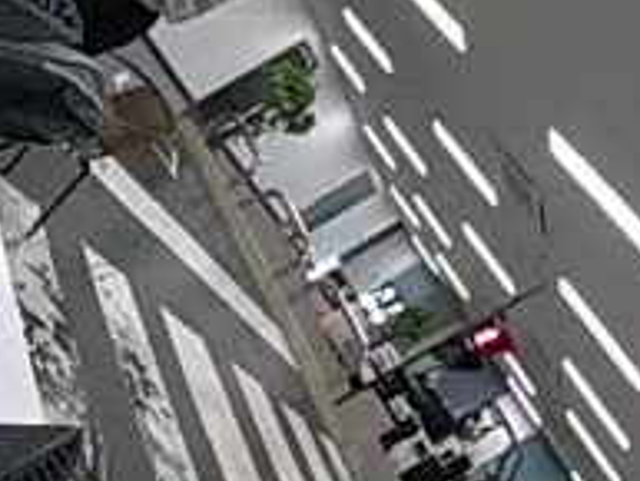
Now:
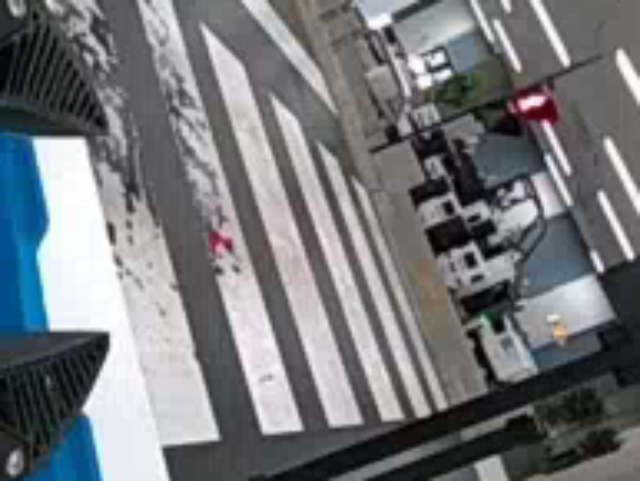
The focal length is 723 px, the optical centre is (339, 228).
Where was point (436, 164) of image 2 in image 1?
[401, 403]
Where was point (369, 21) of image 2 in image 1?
[319, 267]
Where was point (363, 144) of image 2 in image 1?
[327, 396]
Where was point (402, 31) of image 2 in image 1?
[351, 272]
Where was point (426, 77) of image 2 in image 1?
[379, 313]
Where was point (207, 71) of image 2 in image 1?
[168, 353]
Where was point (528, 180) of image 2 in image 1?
[495, 406]
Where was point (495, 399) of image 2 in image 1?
out of view
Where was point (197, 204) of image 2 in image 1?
out of view
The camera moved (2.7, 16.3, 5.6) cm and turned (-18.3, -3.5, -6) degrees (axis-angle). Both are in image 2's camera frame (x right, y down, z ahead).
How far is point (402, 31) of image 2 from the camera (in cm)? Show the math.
In image 1: (351, 272)
Lens distortion: small
Without the rotation = (351, 272) rotated by (18.3, 3.5, 6) degrees = (404, 40)
Disparity in y = 40 - 31 = 9 px, too small to triangulate
Depth by eye ~ 733.1 cm
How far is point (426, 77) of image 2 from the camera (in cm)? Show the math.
In image 1: (379, 313)
Lens distortion: small
Without the rotation = (379, 313) rotated by (18.3, 3.5, 6) degrees = (428, 86)
Disparity in y = 86 - 77 = 9 px, too small to triangulate
Depth by eye ~ 726.3 cm
